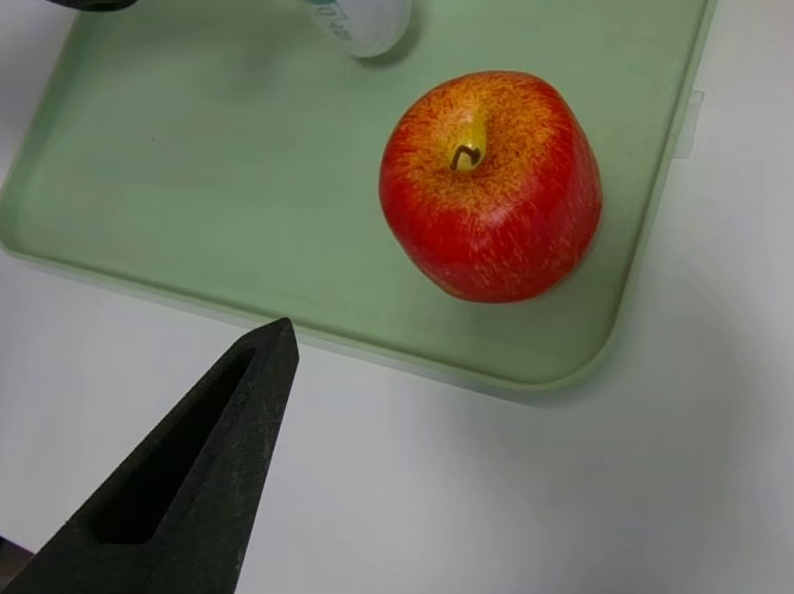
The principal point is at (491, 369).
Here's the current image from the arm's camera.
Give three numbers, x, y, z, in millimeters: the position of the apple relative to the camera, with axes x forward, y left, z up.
(216, 1, 67)
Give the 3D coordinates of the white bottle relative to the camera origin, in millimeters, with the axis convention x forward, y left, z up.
(287, 53, 148)
